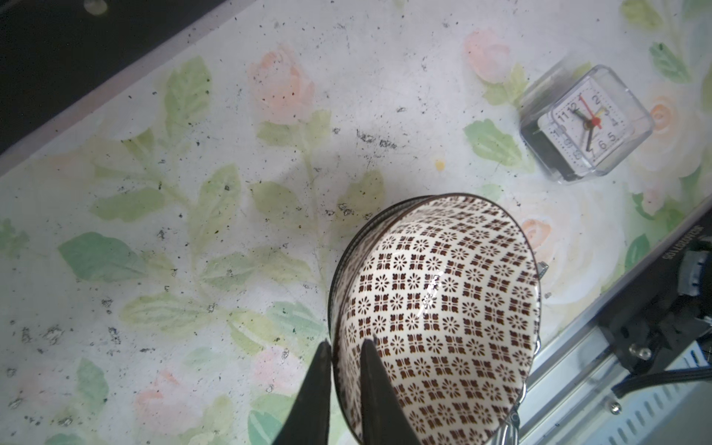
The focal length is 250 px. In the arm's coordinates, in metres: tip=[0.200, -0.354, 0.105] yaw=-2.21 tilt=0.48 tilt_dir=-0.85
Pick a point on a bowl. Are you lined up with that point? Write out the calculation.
Bowl: at (436, 282)
Where the gripper would land: (344, 355)
Gap right in the picture ≈ 0.060 m
Gap up in the picture ≈ 0.013 m
Picture right, in the arm's axes = (cos(yaw), sin(yaw)) = (cos(-2.21), sin(-2.21)) = (-0.597, -0.803)
Picture up, in the arm's axes = (-sin(yaw), cos(yaw)) = (0.803, -0.597)
Move = gap right × picture right + gap up × picture up = 0.060 × (-0.597, -0.803) + 0.013 × (0.803, -0.597) = (-0.025, -0.056) m
Target = tip + move = (0.200, -0.354) + (-0.025, -0.056) = (0.175, -0.410) m
Distance to move = √((-0.025)² + (-0.056)²) = 0.061 m
Lined up (within 0.02 m)? 0.061 ≥ 0.02, so no
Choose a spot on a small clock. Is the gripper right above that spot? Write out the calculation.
Small clock: at (587, 128)
Where the gripper would land: (344, 355)
Gap right in the picture ≈ 0.179 m
Gap up in the picture ≈ 0.107 m
Picture right, in the arm's axes = (cos(yaw), sin(yaw)) = (cos(-2.21), sin(-2.21)) = (-0.597, -0.803)
Picture up, in the arm's axes = (-sin(yaw), cos(yaw)) = (0.803, -0.597)
Move = gap right × picture right + gap up × picture up = 0.179 × (-0.597, -0.803) + 0.107 × (0.803, -0.597) = (-0.021, -0.208) m
Target = tip + move = (0.200, -0.354) + (-0.021, -0.208) = (0.179, -0.562) m
Distance to move = √((-0.021)² + (-0.208)²) = 0.209 m
Lined up (within 0.02 m)? 0.209 ≥ 0.02, so no
